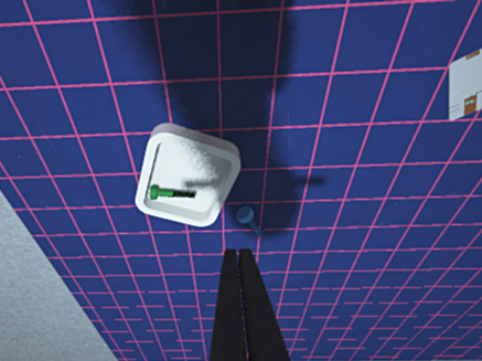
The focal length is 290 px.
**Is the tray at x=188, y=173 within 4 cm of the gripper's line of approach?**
No.

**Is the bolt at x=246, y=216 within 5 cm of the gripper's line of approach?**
No.

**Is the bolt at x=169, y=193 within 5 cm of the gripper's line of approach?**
No.

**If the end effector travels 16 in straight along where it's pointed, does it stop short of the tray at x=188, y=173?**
No.

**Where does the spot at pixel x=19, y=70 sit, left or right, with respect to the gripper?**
Left.

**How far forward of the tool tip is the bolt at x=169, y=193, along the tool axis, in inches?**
6.1 in.

